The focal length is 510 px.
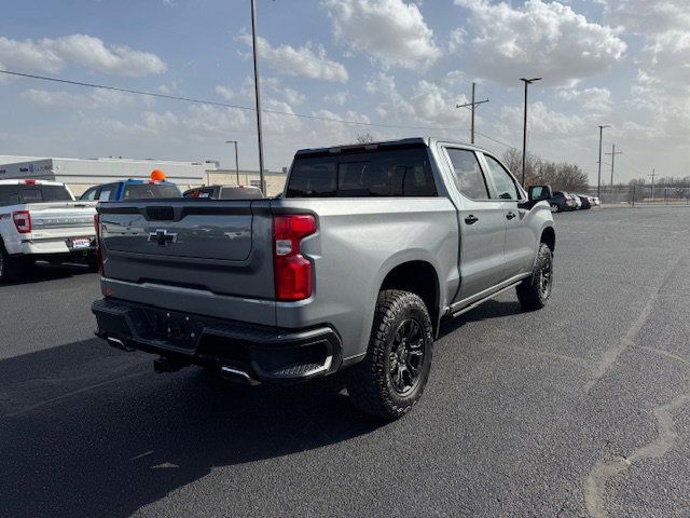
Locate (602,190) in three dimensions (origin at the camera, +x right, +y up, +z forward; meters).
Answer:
(37.83, 10.07, 75.62)

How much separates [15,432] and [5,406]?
20.8 inches

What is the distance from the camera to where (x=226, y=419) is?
353cm

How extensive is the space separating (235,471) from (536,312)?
179 inches

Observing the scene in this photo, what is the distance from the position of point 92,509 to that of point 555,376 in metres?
3.37

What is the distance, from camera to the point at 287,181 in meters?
5.12

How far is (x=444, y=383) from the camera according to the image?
4.04m

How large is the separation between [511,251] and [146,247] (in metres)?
3.47

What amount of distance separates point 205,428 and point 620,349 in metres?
3.77

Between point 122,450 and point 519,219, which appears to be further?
point 519,219

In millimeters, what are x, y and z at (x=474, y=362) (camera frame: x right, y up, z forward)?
(1141, -905, 4516)

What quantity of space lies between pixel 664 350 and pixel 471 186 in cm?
234

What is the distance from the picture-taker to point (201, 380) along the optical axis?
4.24 m

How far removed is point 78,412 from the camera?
12.0 ft

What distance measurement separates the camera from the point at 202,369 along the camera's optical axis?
4.45 metres

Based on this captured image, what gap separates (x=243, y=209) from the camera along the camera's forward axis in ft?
8.99

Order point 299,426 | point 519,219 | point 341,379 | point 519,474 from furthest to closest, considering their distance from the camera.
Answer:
point 519,219
point 341,379
point 299,426
point 519,474

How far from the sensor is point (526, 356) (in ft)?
15.2

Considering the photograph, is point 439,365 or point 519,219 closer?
point 439,365

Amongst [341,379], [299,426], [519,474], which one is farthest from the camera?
[341,379]

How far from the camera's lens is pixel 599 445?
3.03 meters

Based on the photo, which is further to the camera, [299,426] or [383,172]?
[383,172]

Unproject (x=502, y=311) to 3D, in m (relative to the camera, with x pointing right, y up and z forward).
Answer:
(1.95, -0.65, 6.36)
